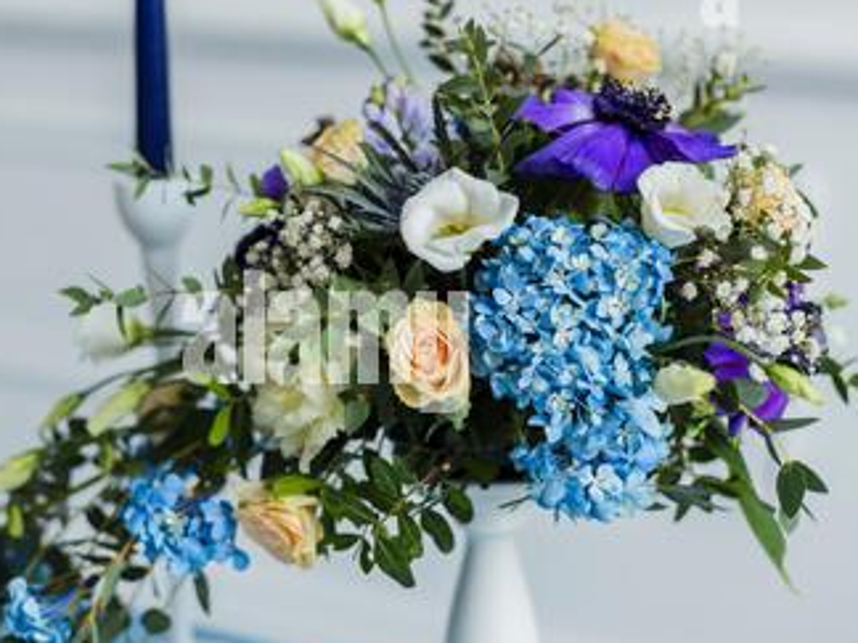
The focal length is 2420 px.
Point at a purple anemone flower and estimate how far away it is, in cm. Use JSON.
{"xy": [613, 136], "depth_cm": 101.5}
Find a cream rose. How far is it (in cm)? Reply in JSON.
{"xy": [430, 358], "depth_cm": 99.4}
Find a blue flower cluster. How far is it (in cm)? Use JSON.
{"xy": [575, 358], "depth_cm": 98.2}
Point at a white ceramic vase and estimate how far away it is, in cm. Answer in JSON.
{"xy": [493, 628], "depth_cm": 116.5}
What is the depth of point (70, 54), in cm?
152.5
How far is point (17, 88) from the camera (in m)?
1.557
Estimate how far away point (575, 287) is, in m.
0.987
